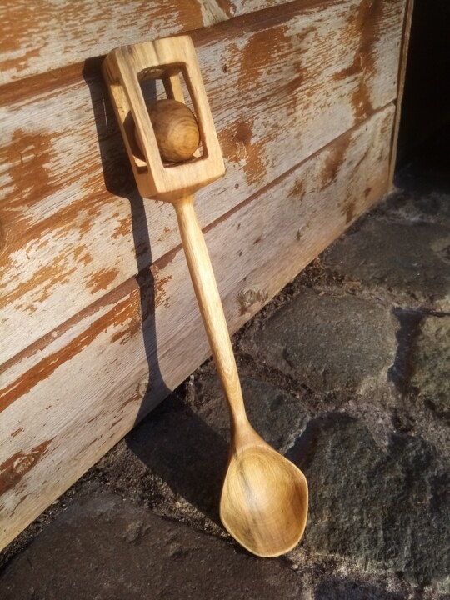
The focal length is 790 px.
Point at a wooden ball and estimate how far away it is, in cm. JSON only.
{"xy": [173, 130], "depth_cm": 39.2}
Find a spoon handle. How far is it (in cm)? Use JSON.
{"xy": [210, 307], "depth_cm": 43.5}
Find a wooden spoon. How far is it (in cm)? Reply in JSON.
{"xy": [253, 461], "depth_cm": 45.6}
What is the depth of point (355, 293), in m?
0.609
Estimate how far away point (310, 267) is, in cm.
64.9
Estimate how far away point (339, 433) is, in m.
0.491
